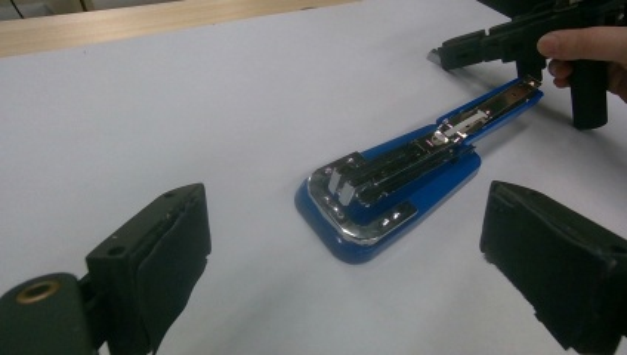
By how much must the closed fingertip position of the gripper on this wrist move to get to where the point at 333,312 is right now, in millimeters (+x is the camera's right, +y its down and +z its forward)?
(0, 56, 38)

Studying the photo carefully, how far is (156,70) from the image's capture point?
246 millimetres

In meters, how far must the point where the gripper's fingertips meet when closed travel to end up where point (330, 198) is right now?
0.059

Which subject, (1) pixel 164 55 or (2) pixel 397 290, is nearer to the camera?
(2) pixel 397 290

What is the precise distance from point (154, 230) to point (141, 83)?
20.4cm

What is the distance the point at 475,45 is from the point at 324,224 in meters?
0.238

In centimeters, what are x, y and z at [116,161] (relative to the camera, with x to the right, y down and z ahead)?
(-11.5, -0.9, 18.6)

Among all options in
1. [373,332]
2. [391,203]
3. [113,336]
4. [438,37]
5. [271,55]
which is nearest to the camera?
[113,336]

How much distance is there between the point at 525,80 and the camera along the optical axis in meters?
0.255

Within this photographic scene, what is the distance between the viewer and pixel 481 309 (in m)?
0.165

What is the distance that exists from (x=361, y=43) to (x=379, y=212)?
224 mm

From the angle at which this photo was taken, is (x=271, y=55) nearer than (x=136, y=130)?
No

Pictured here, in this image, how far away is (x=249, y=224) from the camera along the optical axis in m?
0.174

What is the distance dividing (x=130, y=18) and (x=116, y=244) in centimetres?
34.7

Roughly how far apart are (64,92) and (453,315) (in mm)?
274

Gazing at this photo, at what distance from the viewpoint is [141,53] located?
0.836ft

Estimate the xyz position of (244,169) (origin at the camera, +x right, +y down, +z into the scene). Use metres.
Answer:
(-0.043, -0.005, 0.198)

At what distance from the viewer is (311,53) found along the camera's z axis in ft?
0.988

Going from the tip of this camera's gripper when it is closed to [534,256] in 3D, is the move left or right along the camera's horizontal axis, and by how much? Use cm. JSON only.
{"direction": "right", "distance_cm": 4.2}

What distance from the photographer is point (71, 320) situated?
5.2 cm

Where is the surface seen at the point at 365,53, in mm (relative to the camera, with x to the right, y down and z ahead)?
(52, -124, 320)

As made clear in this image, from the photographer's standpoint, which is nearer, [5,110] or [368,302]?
[368,302]

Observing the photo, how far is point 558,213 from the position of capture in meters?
0.073

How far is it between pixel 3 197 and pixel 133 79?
11.3 cm

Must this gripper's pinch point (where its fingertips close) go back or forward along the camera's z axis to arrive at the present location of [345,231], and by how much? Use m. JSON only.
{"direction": "forward", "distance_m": 0.050}

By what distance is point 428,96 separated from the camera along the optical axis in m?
0.289

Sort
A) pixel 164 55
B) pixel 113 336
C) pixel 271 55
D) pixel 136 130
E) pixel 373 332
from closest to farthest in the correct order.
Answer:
pixel 113 336 < pixel 373 332 < pixel 136 130 < pixel 164 55 < pixel 271 55
